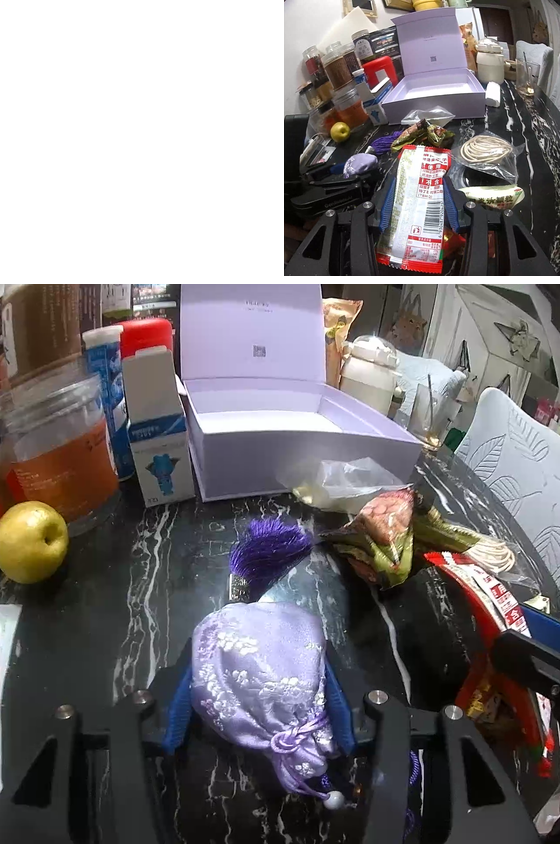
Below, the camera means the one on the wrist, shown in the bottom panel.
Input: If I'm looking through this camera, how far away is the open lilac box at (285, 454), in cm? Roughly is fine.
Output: Approximately 20 cm.
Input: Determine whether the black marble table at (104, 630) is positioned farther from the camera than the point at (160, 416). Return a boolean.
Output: False
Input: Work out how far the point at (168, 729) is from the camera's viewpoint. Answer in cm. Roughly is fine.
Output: Approximately 6 cm.
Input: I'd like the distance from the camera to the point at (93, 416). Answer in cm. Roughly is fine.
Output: Approximately 13 cm.
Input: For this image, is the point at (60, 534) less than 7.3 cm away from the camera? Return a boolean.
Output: False
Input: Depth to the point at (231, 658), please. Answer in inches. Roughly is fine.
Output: Approximately 3 in.
